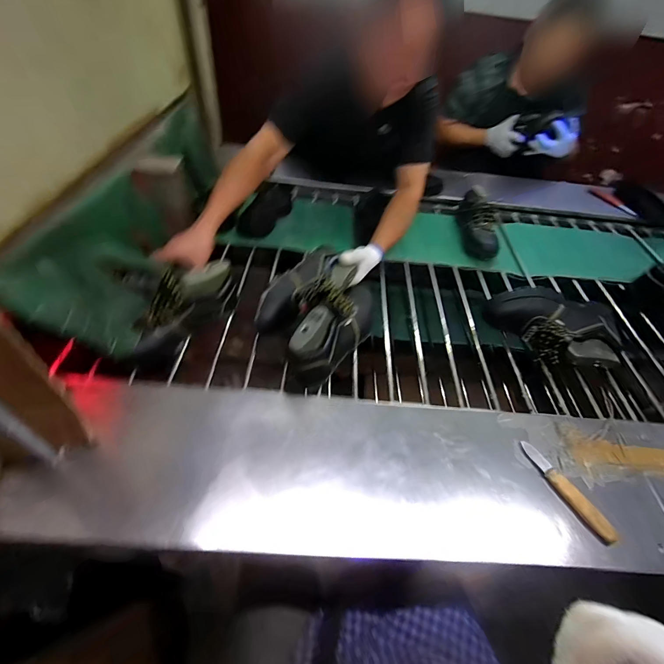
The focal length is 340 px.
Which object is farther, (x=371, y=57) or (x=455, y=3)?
(x=371, y=57)

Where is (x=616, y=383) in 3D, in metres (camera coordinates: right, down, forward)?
(0.617, 0.112, 0.742)

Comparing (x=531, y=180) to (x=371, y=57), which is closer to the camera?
(x=371, y=57)

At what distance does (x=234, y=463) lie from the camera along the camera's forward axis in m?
0.518

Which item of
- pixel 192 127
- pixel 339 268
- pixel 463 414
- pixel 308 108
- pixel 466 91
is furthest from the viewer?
pixel 466 91

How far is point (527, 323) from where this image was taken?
761mm

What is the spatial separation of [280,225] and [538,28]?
4.067ft

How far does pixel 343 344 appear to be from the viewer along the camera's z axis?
2.387 feet

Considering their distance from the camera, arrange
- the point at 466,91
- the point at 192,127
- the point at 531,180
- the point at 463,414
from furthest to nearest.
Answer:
the point at 531,180 → the point at 466,91 → the point at 192,127 → the point at 463,414

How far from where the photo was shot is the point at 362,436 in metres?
0.570

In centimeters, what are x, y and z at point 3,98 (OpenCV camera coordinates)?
(-41.3, -29.3, 43.0)

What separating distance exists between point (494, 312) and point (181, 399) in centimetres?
69.7

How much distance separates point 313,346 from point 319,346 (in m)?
0.019

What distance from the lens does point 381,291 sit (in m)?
0.905

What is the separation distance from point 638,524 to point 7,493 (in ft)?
3.019

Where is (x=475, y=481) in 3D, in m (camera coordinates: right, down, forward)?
(0.224, 0.234, 0.534)

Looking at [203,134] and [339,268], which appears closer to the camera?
[339,268]

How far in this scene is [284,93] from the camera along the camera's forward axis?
1.215 m

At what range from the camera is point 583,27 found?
115.6cm

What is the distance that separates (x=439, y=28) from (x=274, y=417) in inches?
33.42

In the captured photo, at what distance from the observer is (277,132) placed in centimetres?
81.2

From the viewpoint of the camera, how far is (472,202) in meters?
1.002

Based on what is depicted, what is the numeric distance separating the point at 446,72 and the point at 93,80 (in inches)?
36.03
